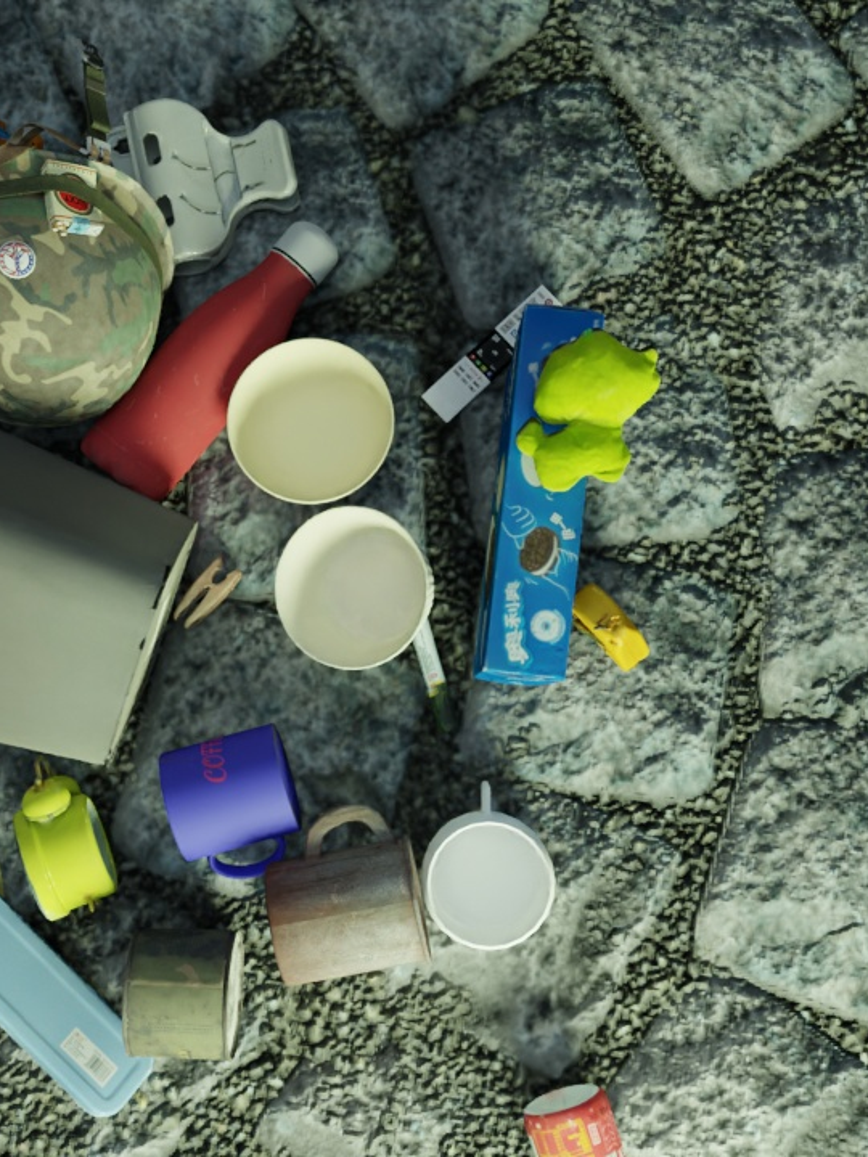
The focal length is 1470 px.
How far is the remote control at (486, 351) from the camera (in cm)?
110.7
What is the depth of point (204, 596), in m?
1.08
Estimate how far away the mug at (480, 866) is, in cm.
105.0
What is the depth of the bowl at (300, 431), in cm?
107.6
